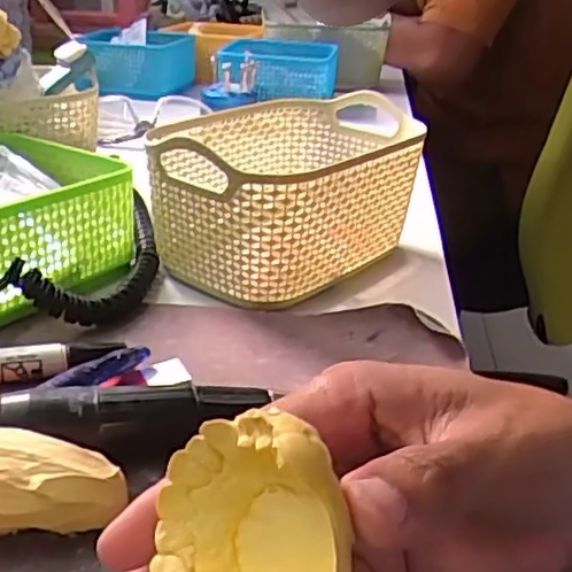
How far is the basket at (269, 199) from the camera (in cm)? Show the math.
Opposite edges: (145, 151), (422, 151)
True size ≈ 17.3 cm
Size in pixels = 422 − 145 = 277 px
Focal length ≈ 740 px
Distance from the camera = focal length × true size / size in pixels = 740 × 17.3 / 277 = 46.2 cm
